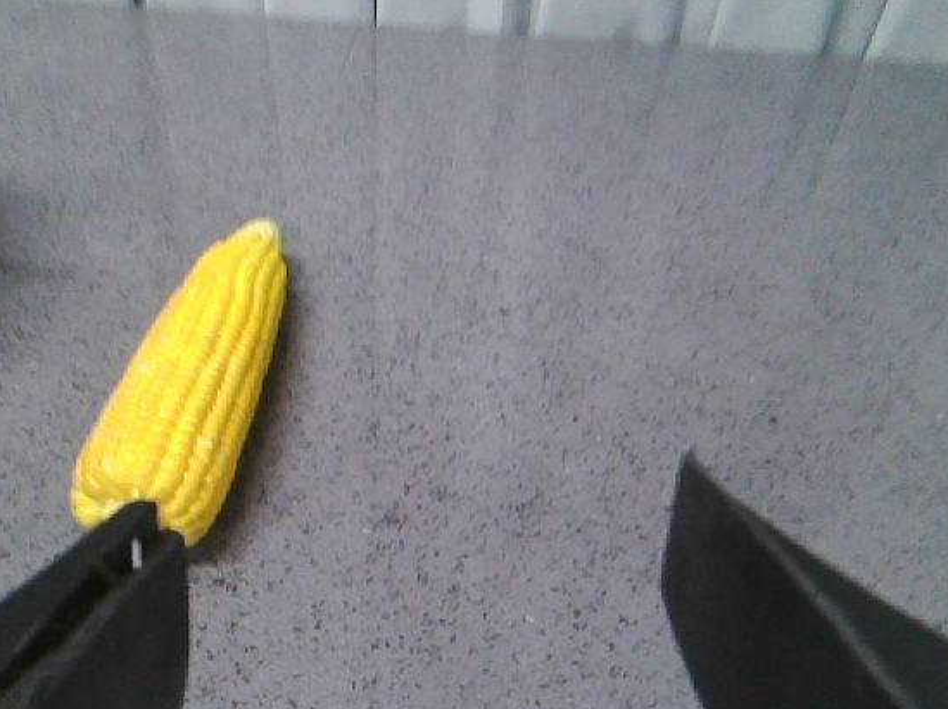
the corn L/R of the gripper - left
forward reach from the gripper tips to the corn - 178 mm
